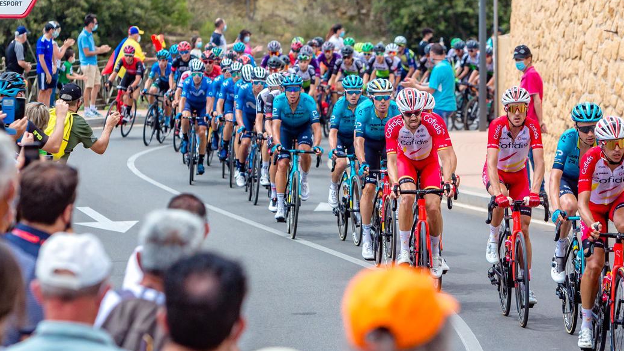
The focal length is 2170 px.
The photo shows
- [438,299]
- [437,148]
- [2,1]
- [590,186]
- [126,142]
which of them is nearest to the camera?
[438,299]

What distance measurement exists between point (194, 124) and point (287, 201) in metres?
10.4

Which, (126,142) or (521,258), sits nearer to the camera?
(521,258)

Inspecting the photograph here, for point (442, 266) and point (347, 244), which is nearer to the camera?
point (442, 266)

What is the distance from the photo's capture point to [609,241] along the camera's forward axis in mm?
24956

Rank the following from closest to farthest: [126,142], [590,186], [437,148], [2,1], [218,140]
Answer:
[590,186] → [437,148] → [2,1] → [218,140] → [126,142]

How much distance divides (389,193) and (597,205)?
5419mm

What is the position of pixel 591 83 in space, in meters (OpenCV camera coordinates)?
(5.03, -1.66, 39.06)

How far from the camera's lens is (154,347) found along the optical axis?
26.5 feet

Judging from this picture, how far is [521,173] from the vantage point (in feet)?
68.6

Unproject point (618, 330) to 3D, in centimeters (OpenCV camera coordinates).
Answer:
(231, 116, 1633)

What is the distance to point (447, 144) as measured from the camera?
69.0ft

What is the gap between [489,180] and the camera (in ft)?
66.3

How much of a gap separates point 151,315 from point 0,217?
1498 millimetres

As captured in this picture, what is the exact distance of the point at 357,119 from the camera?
24.2m

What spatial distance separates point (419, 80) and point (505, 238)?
40.5m

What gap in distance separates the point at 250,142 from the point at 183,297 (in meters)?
27.9

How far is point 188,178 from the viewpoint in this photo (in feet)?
123

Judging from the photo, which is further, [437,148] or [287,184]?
[287,184]

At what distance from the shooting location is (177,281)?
22.0 feet

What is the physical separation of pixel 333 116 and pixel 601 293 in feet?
32.5

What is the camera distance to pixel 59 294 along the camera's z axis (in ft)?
23.8

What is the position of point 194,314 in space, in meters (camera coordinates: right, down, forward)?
(-0.36, 0.42, 6.59)
